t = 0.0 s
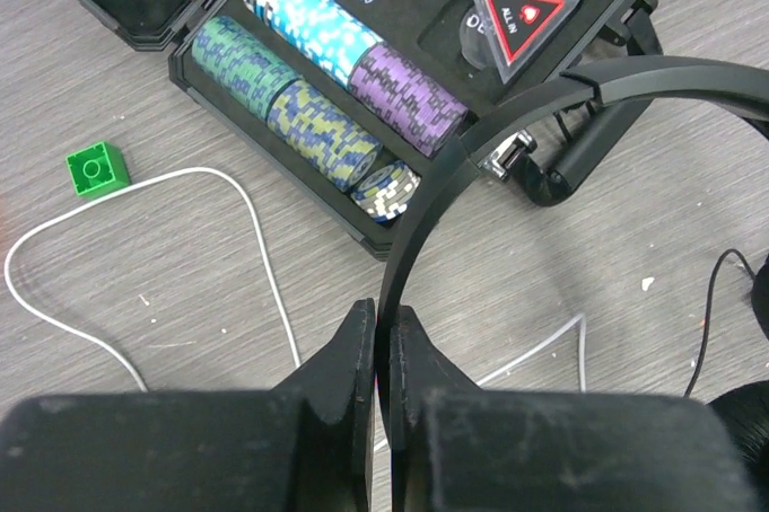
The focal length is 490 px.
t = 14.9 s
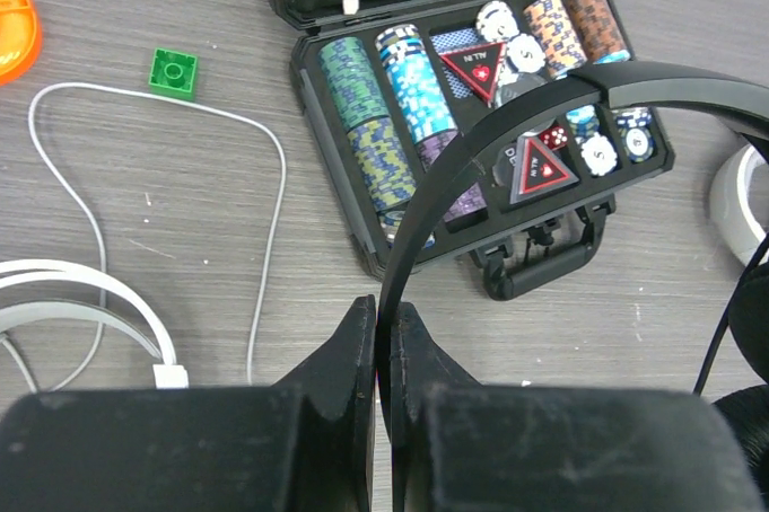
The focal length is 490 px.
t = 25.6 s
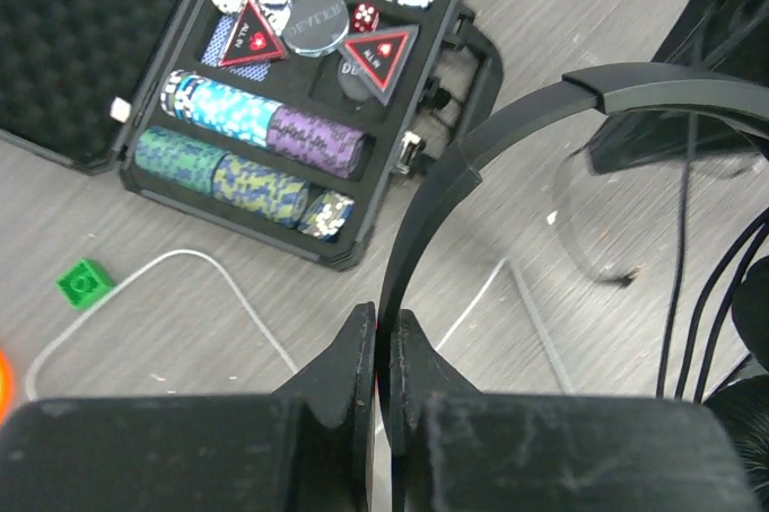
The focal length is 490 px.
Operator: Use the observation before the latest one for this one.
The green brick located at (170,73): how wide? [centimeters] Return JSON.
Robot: {"value_cm": 3.7}
